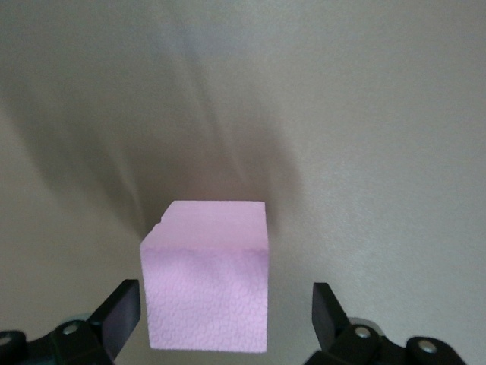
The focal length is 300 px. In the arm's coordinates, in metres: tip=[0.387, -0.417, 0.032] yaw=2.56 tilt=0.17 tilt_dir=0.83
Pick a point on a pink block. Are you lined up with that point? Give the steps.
Pink block: pixel (206, 284)
Going straight down, the gripper lands at: (226, 297)
Offset right in the picture ≈ -0.006 m
Offset up in the picture ≈ 0.026 m
Picture right, in the arm's axes = (cos(yaw), sin(yaw)) = (cos(2.56), sin(2.56)) = (-0.836, 0.549)
Picture up, in the arm's axes = (-sin(yaw), cos(yaw)) = (-0.549, -0.836)
Move = offset right × picture right + offset up × picture up = -0.006 × (-0.836, 0.549) + 0.026 × (-0.549, -0.836) = (-0.009, -0.025) m
New position = tip + move = (0.387, -0.417) + (-0.009, -0.025) = (0.378, -0.442) m
Distance to move = √((-0.009)² + (-0.025)²) = 0.027 m
Lined up (within 0.02 m)? 0.027 ≥ 0.02, so no
